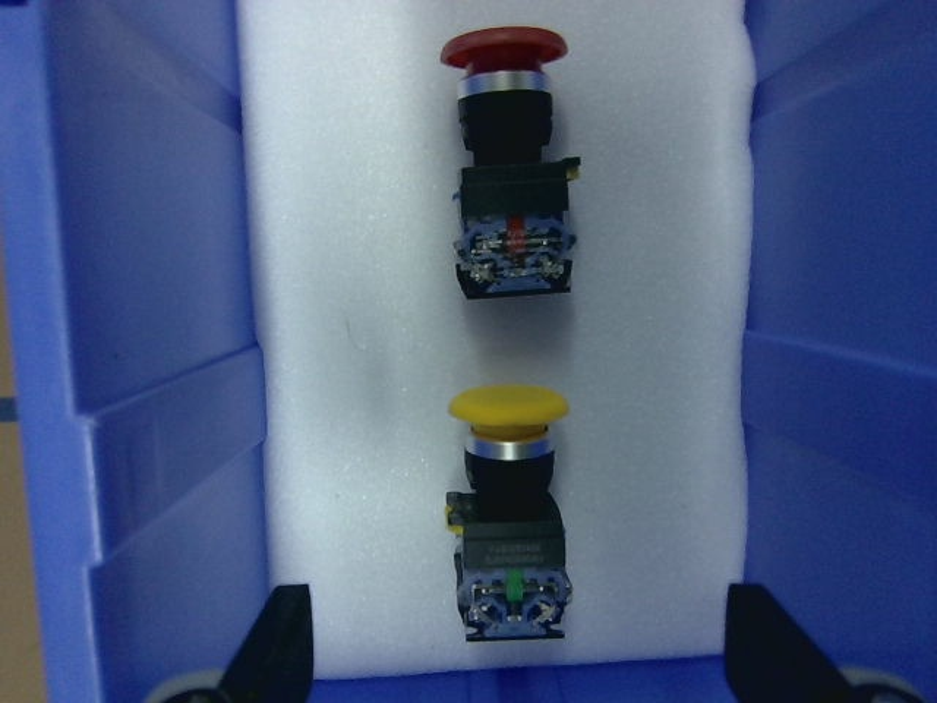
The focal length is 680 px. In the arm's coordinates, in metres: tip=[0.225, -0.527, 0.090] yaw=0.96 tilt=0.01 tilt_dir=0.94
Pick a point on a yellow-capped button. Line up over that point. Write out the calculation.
Yellow-capped button: at (508, 497)
Where the gripper would land: (512, 530)
Offset right in the image ≈ -0.001 m
Offset up in the image ≈ 0.009 m
Image right, in the arm's axes = (cos(yaw), sin(yaw)) = (cos(0.96), sin(0.96)) = (0.574, 0.819)
Image up, in the arm's axes = (-sin(yaw), cos(yaw)) = (-0.819, 0.574)
Move = offset right × image right + offset up × image up = -0.001 × (0.574, 0.819) + 0.009 × (-0.819, 0.574) = (-0.008, 0.004) m
Target = tip + move = (0.225, -0.527) + (-0.008, 0.004) = (0.217, -0.523) m
Length of the move = √((-0.008)² + 0.004²) = 0.009 m
Lined up before moving (within 0.02 m)? 0.009 < 0.02, so yes
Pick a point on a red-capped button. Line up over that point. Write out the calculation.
Red-capped button: at (505, 161)
Where the gripper would land: (512, 530)
Offset right in the image ≈ -0.001 m
Offset up in the image ≈ 0.110 m
Image right, in the arm's axes = (cos(yaw), sin(yaw)) = (cos(0.96), sin(0.96)) = (0.574, 0.819)
Image up, in the arm's axes = (-sin(yaw), cos(yaw)) = (-0.819, 0.574)
Move = offset right × image right + offset up × image up = -0.001 × (0.574, 0.819) + 0.110 × (-0.819, 0.574) = (-0.091, 0.062) m
Target = tip + move = (0.225, -0.527) + (-0.091, 0.062) = (0.134, -0.465) m
Length of the move = √((-0.091)² + 0.062²) = 0.110 m
Lined up before moving (within 0.02 m)? 0.110 ≥ 0.02, so no
